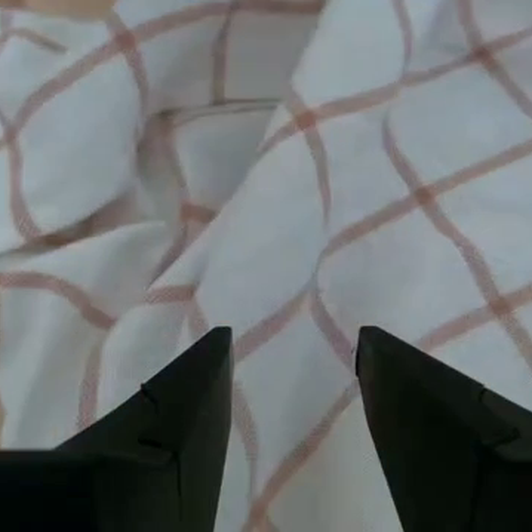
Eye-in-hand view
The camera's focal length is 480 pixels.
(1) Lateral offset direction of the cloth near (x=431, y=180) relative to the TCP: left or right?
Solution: Right.
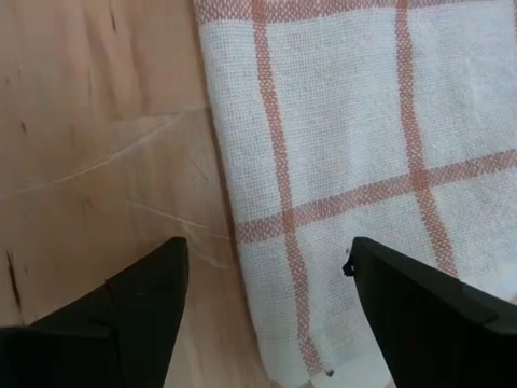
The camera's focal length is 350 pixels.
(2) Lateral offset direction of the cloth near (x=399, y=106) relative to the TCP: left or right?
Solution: Right.
